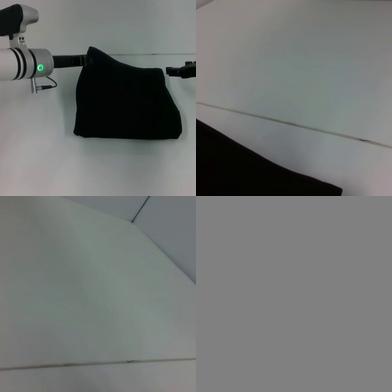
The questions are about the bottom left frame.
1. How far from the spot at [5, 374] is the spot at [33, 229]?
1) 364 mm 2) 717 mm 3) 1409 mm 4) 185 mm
1
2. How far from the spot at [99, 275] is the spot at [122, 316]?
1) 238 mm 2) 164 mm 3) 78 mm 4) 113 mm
4
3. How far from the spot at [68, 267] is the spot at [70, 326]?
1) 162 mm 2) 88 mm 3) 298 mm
1
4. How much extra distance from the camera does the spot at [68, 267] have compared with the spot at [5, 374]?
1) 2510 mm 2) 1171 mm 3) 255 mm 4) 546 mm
3
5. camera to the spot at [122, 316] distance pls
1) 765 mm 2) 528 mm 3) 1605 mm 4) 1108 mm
2
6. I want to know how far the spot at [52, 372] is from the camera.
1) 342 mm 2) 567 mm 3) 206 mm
1
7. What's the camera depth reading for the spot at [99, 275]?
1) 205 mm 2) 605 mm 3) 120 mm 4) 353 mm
2
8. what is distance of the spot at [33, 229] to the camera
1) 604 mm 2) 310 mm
1
